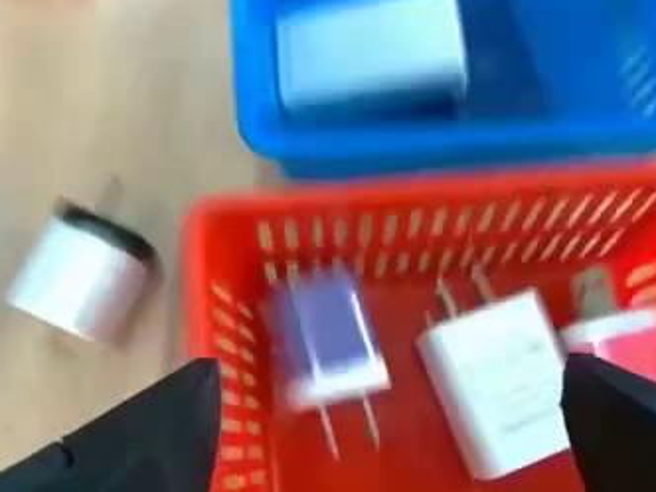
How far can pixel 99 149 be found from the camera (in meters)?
0.231

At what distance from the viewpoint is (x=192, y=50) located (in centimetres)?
24.5

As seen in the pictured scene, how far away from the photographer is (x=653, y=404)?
81 millimetres

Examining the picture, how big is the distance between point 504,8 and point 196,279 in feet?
0.564

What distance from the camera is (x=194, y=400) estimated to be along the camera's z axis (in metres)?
0.089

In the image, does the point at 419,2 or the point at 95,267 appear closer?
the point at 95,267

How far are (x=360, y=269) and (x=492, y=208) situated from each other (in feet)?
0.155

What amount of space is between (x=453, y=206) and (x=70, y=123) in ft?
0.465

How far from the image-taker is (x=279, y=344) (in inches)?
7.88

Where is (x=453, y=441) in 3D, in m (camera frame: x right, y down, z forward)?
(0.040, 0.063, 0.203)

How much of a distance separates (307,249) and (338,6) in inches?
3.51

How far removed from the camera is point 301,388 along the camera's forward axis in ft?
0.590

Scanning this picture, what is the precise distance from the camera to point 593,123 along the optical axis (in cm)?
17.8

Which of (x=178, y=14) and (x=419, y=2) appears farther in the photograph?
(x=178, y=14)

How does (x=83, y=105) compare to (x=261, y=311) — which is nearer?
(x=261, y=311)

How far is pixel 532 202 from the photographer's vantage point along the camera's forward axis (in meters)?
0.182

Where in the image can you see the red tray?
[234,406]

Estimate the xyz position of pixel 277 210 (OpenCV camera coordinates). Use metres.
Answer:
(-0.013, -0.009, 0.170)
